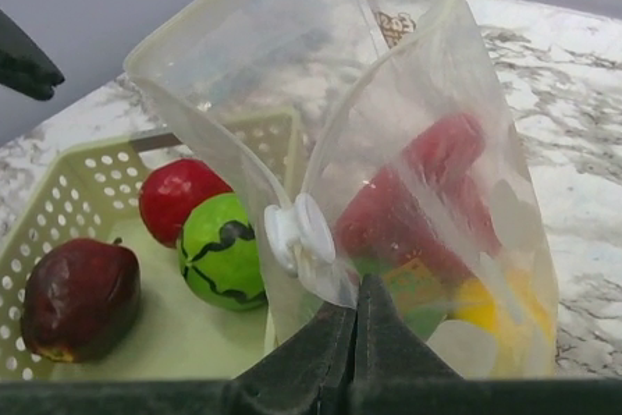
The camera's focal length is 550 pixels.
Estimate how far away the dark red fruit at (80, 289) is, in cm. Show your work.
True span ≈ 8.3 cm
Opposite edges: (80, 238), (80, 361)
Apparent span = 361 - 238 = 123 px
Depth = focal length · true span / apparent span = 550 · 8.3 / 123 = 37.1 cm
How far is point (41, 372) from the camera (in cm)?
38.0
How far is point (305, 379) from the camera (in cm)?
8.0
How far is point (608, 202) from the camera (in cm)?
41.6
